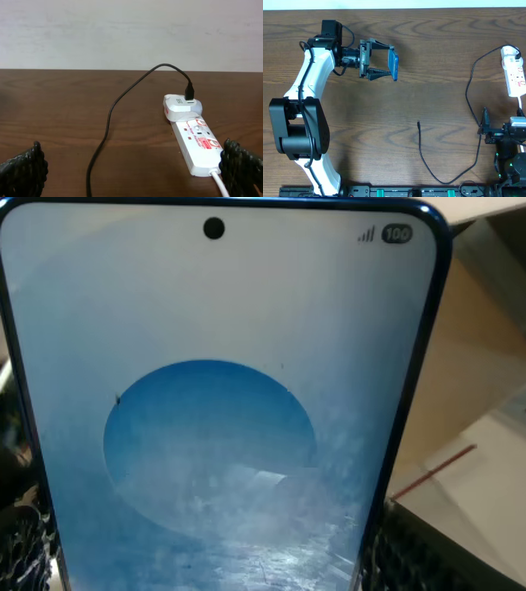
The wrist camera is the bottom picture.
the phone near (212, 401) offset from fingertips (meters; count right and up and forward as positive):
(+0.000, +0.034, -0.003)
